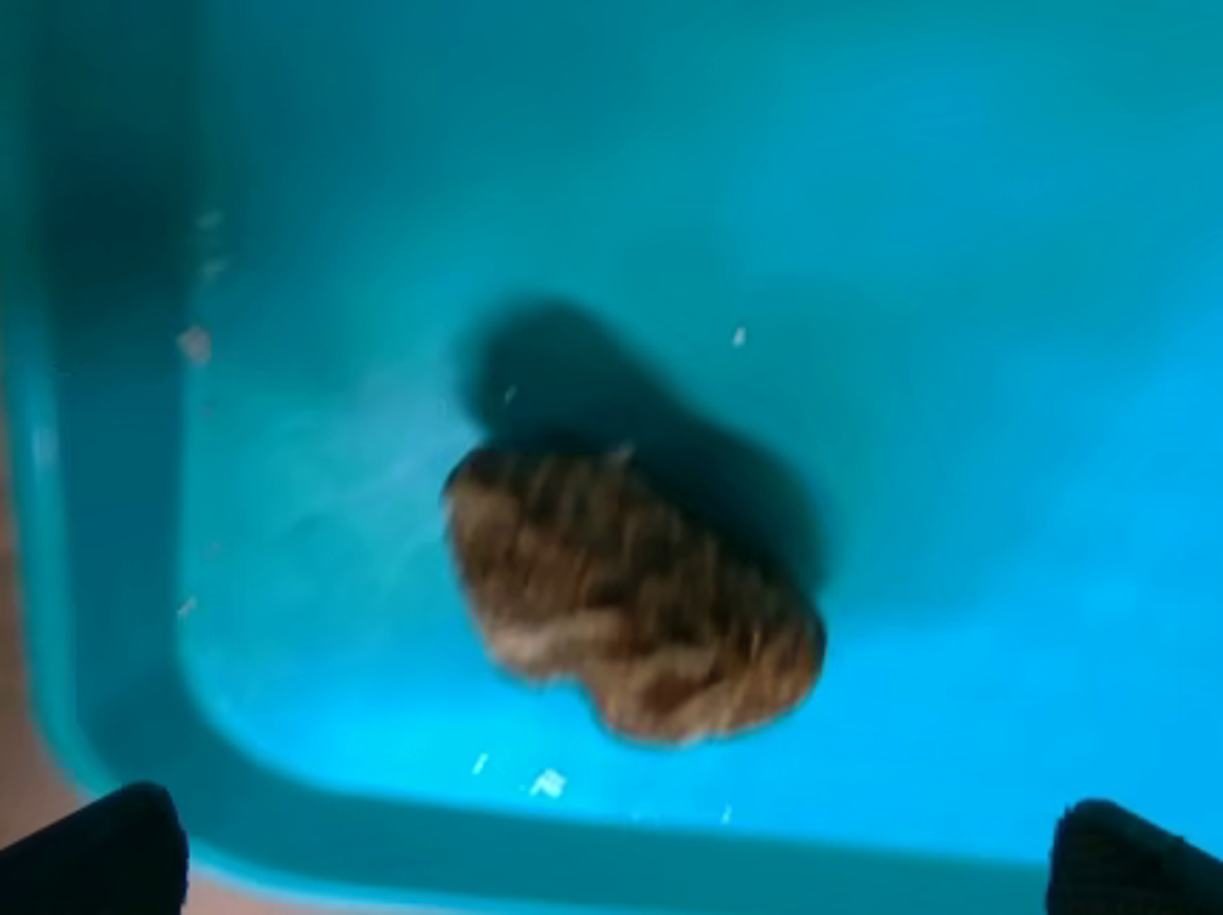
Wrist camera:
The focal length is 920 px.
> Estimate the small brown food scrap at column 622, row 605's real width, not how big it looks in the image. Report lengths in mm.
28 mm
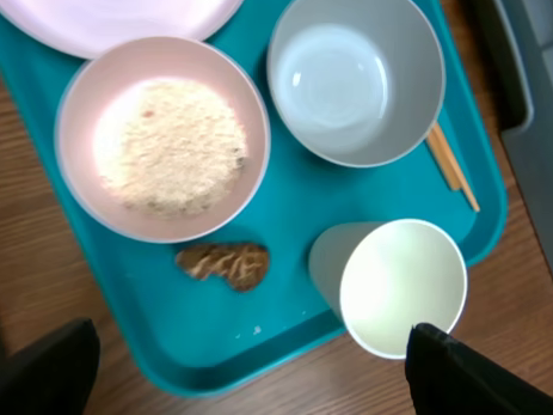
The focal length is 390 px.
> Estimate the pale pink dish at column 146, row 60's real width, not how big it looks in the image. Report lengths in mm.
122 mm
